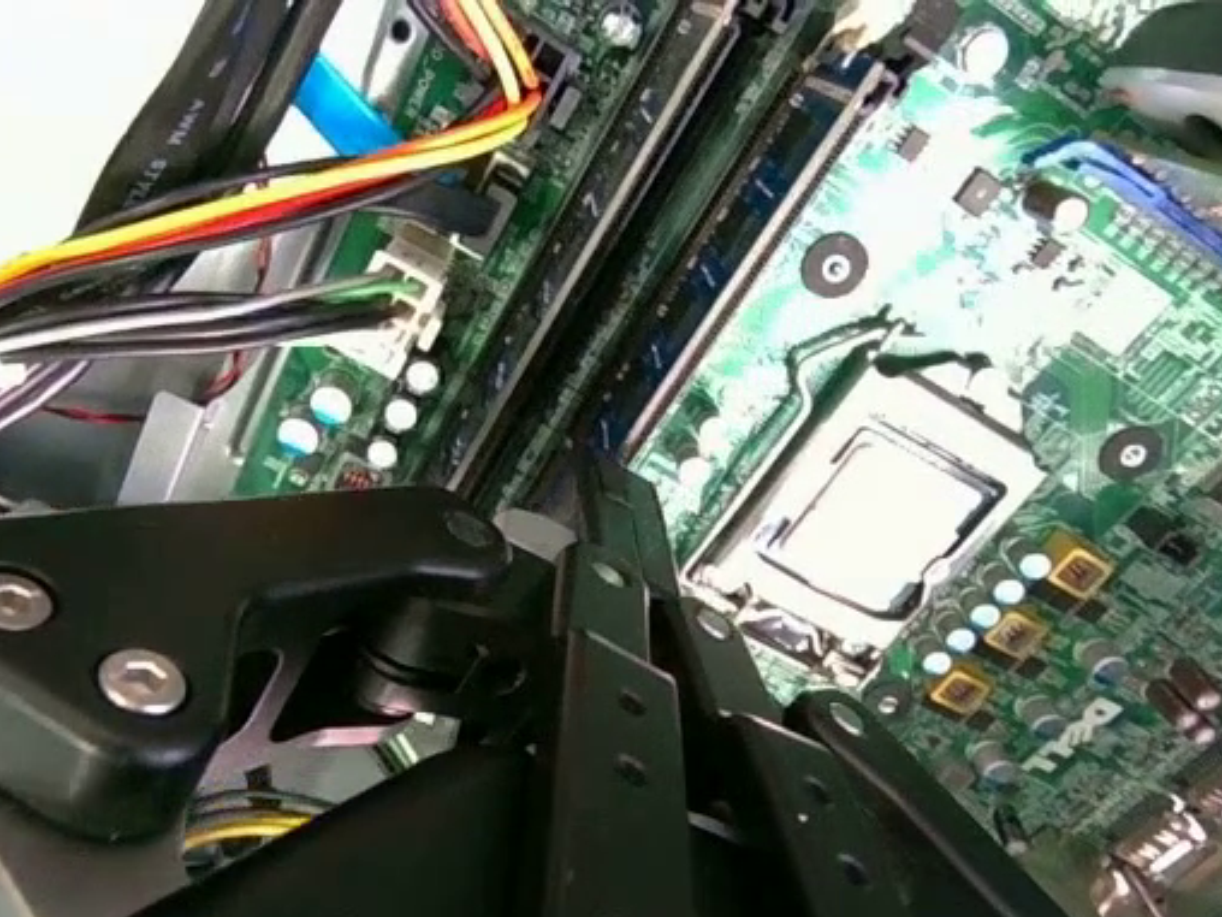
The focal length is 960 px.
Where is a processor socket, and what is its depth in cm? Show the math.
Location: (898, 480)
Endpoints: (764, 641), (962, 398)
Size in pixels = √((962 - 764)² + (641 - 398)²) = 313 px
Physical size ≈ 6.5 cm
Distance = focal length · physical size / size in pixels = 960 · 6.5 / 313 = 19.9 cm
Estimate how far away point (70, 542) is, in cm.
8.1
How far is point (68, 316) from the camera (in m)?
0.12
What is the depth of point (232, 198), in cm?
11.8
